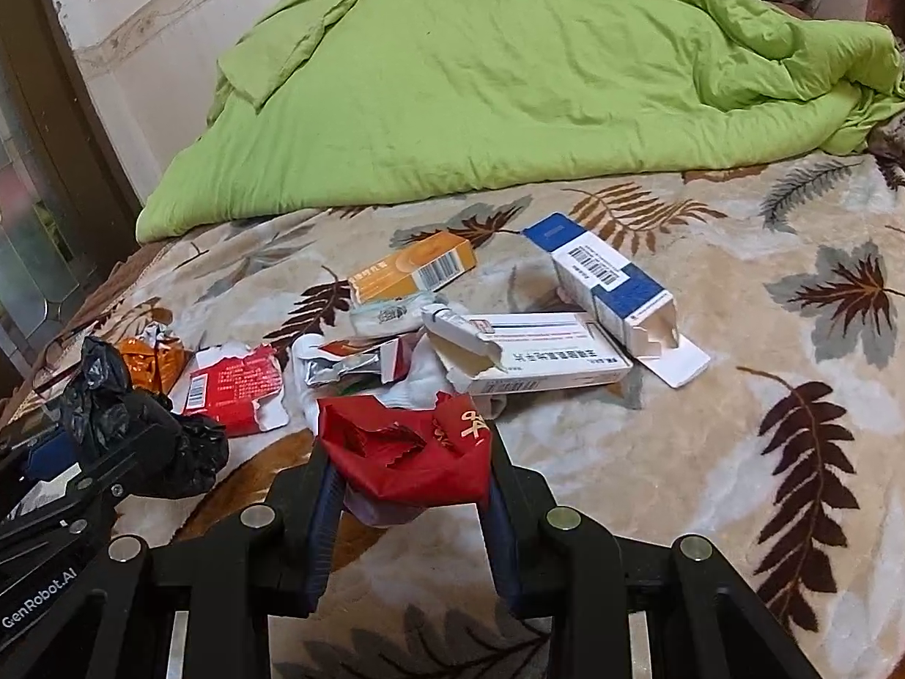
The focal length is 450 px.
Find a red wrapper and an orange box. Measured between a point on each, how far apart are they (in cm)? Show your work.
Red wrapper: pixel (415, 457), depth ≈ 10.1 cm
Orange box: pixel (423, 266), depth ≈ 35.8 cm
Gap in the image plane ≈ 7.3 cm
Depth gap = 35.8 - 10.1 = 25.7 cm
Straight-line distance = √(gap in the image plane² + depth gap²) = √(7.3² + 25.7²) = 26.7 cm
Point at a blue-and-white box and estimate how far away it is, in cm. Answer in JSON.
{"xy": [631, 306], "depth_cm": 22.3}
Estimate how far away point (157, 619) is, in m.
0.058
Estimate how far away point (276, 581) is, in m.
0.065
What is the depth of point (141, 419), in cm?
16.3
